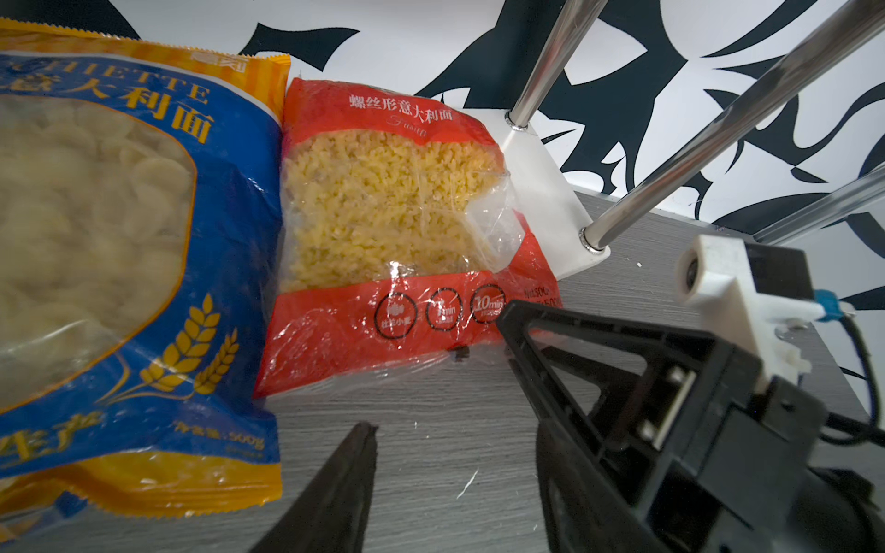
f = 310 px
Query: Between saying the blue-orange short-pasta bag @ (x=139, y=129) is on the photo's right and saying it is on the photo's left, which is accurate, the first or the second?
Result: the second
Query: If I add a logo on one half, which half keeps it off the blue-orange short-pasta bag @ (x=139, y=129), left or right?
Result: right
